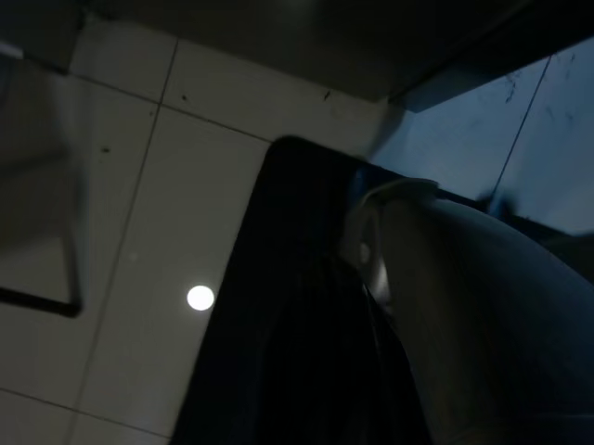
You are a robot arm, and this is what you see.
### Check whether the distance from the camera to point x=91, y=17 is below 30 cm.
nope

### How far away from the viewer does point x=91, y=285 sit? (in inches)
26.3 in

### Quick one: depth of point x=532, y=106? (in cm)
64.3 cm

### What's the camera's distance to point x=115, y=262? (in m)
0.668 m

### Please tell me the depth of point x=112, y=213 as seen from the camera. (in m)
0.661 m

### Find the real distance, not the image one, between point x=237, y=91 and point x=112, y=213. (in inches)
12.2 in

